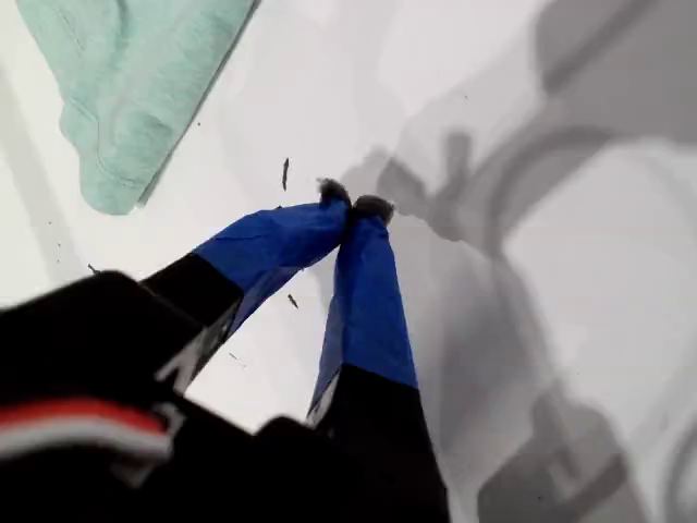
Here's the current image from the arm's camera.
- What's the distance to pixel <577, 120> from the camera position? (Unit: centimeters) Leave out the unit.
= 16.1
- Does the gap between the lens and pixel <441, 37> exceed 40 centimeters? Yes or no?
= No.
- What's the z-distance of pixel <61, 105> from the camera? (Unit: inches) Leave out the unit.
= 12.4
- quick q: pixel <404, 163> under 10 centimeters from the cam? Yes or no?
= No.
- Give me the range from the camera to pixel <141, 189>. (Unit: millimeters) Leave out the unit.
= 273
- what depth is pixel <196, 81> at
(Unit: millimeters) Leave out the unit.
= 238
